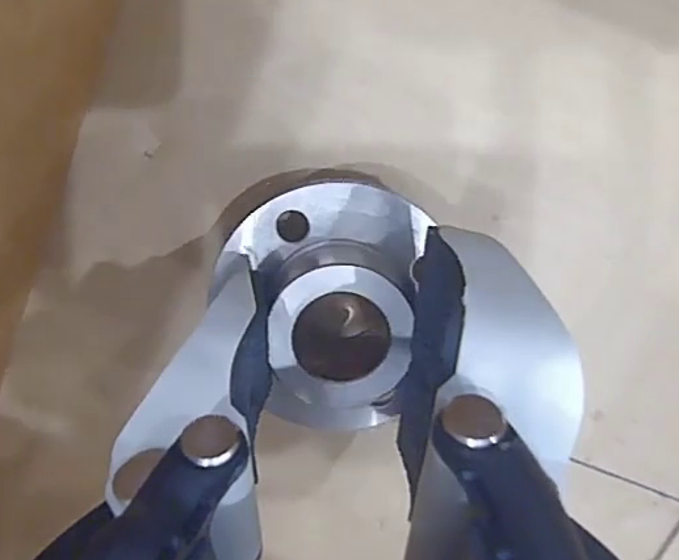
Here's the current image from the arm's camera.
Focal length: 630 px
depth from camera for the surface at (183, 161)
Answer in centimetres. 14.3 centimetres
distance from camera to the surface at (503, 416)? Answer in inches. 3.5 inches
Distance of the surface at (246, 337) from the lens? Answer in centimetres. 10.9 centimetres
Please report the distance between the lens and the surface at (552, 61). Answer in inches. 5.4 inches
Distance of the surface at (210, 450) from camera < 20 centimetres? yes
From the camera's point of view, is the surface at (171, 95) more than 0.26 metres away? no
